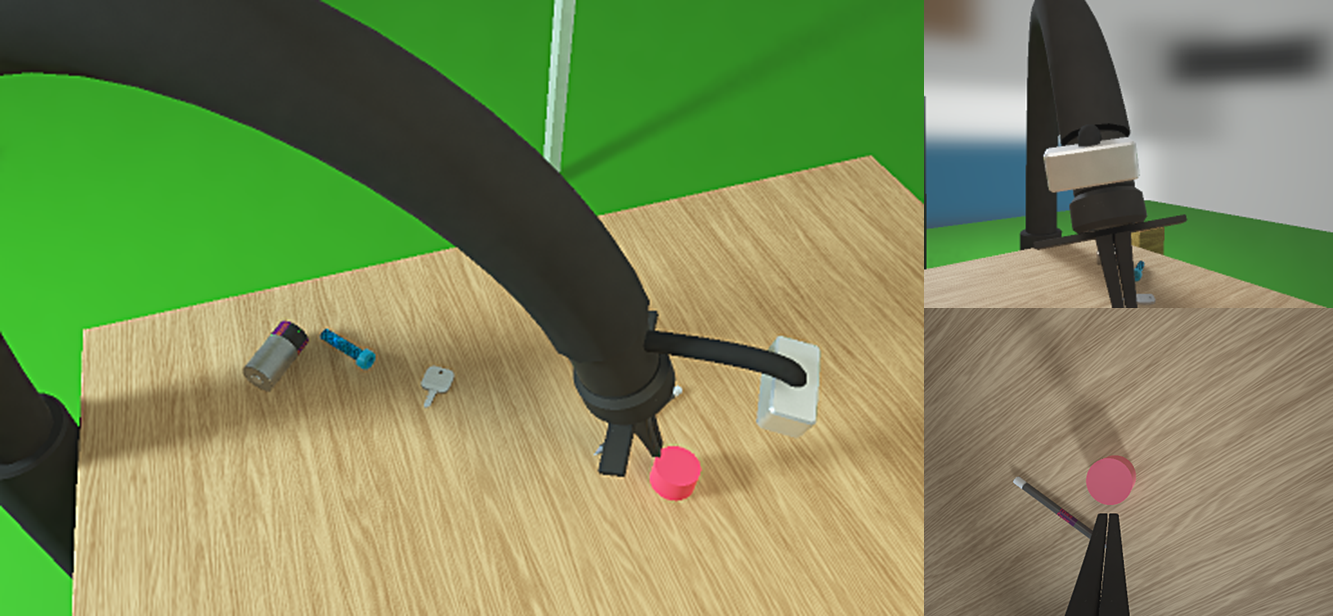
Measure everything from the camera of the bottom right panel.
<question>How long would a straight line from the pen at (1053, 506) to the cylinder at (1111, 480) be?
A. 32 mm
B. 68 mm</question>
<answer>B</answer>
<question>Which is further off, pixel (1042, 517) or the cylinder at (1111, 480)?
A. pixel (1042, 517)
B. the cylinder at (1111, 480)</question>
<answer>A</answer>
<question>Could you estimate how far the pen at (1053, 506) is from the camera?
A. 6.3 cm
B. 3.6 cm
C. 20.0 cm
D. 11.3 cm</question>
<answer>C</answer>
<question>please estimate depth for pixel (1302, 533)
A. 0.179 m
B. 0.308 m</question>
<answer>A</answer>
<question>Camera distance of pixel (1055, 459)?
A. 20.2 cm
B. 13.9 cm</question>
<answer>A</answer>
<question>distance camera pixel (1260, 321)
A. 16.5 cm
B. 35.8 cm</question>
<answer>A</answer>
